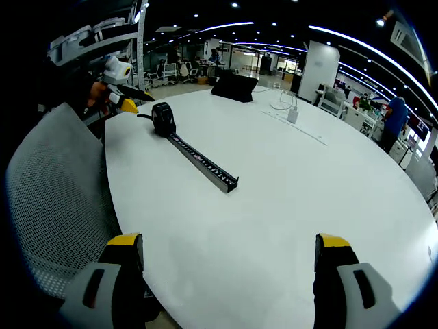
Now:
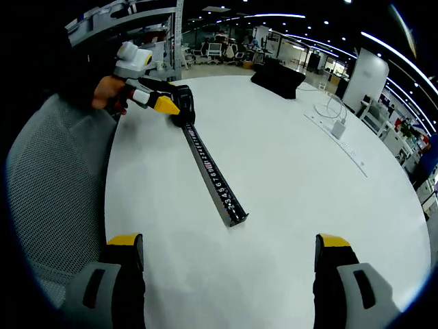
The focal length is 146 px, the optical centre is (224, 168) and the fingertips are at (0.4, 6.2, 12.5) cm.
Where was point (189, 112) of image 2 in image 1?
[170, 123]
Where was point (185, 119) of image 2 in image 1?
[168, 130]
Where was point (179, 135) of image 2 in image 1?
[165, 143]
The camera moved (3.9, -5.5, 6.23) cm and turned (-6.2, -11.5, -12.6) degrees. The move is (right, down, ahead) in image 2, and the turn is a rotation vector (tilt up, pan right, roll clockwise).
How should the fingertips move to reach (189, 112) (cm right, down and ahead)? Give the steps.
Same point in image 1: (170, 123)
Lens distortion: too large to triangulate
Depth ≈ 29.3 cm
Right of the camera ≈ -7.5 cm
Down from the camera ≈ -12.3 cm
Offset = (right, down, depth) - fingertips = (-7.5, -12.3, 29.3) - (0.4, 6.2, 12.5) = (-7.9, -18.5, 16.8) cm
Between the fingers? no
